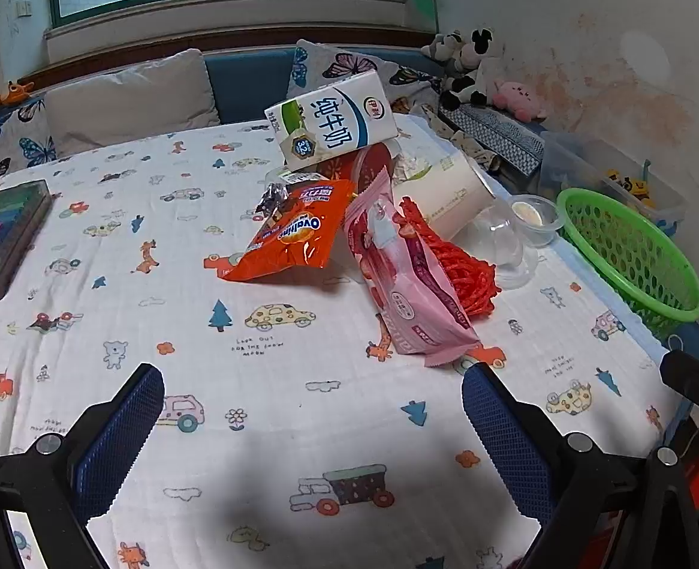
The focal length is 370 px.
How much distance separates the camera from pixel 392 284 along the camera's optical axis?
220 mm

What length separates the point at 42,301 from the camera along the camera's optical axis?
10.19 inches

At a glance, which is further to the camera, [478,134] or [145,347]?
[478,134]

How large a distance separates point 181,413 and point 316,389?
8.9 cm

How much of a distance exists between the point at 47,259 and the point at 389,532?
0.409 meters

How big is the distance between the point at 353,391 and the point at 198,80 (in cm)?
119.8

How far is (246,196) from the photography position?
0.405 metres

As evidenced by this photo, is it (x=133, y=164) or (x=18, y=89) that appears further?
(x=18, y=89)

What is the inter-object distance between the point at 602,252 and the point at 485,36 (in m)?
1.086

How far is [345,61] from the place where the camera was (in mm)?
1146

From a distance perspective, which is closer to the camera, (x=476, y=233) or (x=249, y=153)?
(x=476, y=233)

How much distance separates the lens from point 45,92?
0.830 meters

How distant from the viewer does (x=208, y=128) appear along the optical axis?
0.577 metres

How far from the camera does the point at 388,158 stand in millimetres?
338

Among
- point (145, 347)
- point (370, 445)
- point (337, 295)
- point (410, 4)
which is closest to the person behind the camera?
point (370, 445)

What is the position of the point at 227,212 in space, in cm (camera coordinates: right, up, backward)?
(-13.1, 7.8, -37.9)

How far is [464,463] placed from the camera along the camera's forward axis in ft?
0.653

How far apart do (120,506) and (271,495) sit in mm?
90

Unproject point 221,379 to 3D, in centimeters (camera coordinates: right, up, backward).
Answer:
(-8.4, -6.4, -23.0)

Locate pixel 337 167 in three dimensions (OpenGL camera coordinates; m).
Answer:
(-0.010, 0.108, -0.333)

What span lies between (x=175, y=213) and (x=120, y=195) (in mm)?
110

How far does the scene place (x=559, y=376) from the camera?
24.7 centimetres

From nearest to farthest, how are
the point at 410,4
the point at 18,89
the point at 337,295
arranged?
1. the point at 337,295
2. the point at 18,89
3. the point at 410,4
